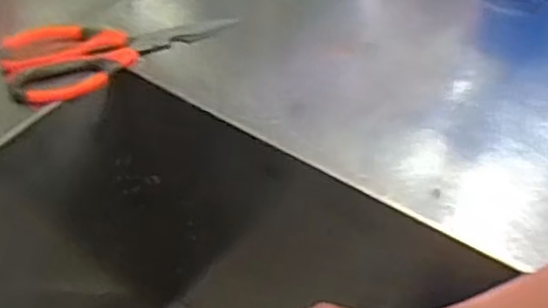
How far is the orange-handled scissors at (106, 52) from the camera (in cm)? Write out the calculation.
Edge pixels: (0, 67), (236, 22)
Actual span across the line of sight ≈ 20.4 cm
Span in the image = √((236 − 0)² + (67 − 22)²) = 240 px
Focal length ≈ 690 px
Depth = focal length × actual span / span in the image = 690 × 20.4 / 240 = 58.6 cm
